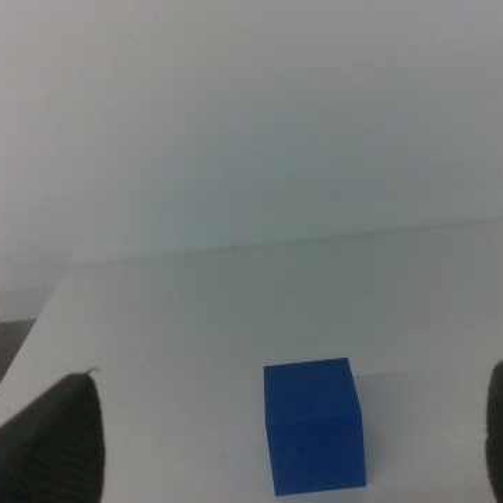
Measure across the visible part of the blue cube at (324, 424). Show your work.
Real size ≈ 4.8 cm
Edge pixels: (267, 431), (362, 421)
Size in the image = √((362 - 267)² + (431 - 421)²) = 96 px
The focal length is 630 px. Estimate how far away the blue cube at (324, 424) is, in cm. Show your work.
Depth = focal length · real size / size in the image = 630 · 4.8 / 96 = 31.5 cm
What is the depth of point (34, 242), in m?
0.645
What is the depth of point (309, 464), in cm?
33.4
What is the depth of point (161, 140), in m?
0.603
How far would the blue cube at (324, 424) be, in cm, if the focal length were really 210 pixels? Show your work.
Depth = focal length · real size / size in the image = 210 · 4.8 / 96 = 10.5 cm
